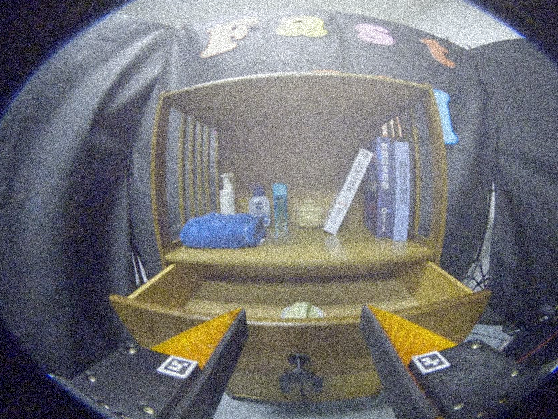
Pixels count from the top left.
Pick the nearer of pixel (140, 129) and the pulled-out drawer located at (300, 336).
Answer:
pulled-out drawer located at (300, 336)
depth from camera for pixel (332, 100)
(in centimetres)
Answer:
46.7
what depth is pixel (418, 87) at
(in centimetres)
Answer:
31.4
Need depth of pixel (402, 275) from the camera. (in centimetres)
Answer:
44.6
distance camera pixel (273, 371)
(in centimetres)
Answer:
19.6
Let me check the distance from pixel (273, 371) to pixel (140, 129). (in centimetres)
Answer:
94.0
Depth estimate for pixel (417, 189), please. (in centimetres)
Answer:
42.6
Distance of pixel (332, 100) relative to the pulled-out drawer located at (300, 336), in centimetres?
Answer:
54.3
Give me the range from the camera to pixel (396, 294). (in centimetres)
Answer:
39.7
